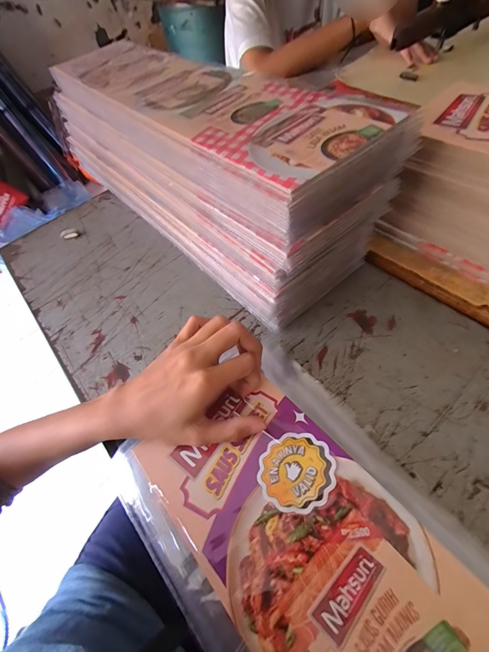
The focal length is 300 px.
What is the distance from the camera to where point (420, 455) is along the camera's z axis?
0.805ft

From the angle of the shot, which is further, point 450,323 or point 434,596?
point 450,323

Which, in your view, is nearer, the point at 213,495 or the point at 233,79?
the point at 213,495

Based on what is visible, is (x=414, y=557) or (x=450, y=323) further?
(x=450, y=323)

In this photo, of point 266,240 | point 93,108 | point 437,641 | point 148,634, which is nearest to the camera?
point 437,641

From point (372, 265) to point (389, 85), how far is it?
1.556 ft

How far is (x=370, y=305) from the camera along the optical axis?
1.091 feet

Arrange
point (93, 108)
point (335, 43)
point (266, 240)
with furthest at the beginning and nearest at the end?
point (335, 43), point (93, 108), point (266, 240)

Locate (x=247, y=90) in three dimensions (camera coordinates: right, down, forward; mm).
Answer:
(3, -241, 310)

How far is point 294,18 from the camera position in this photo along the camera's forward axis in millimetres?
784

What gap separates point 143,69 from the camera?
16.38 inches

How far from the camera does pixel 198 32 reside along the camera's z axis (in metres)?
1.49

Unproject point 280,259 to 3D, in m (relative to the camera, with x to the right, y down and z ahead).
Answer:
(0.029, -0.054, 0.247)

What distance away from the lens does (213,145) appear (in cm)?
25.6

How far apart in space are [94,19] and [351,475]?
2.80 m

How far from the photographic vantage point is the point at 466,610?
0.553 feet

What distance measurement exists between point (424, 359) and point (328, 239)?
149 mm

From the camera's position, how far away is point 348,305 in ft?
1.10

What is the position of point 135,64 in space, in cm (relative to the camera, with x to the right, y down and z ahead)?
(-15.5, -37.1, 42.9)

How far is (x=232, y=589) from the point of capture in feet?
0.63

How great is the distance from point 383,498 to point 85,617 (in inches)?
15.61

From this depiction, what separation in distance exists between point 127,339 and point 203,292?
10.7cm

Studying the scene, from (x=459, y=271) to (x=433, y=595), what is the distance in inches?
11.37
